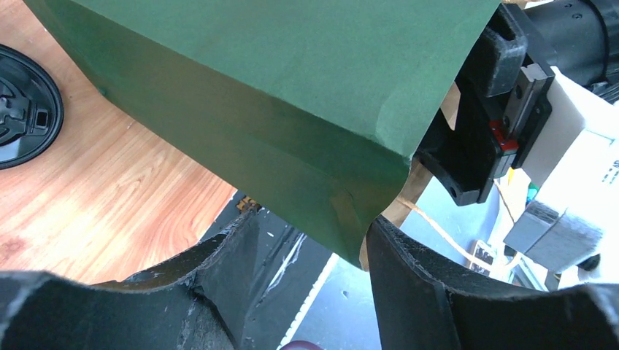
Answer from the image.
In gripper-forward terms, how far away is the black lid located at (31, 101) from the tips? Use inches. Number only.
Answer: 4.5
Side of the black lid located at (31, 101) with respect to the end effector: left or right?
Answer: left
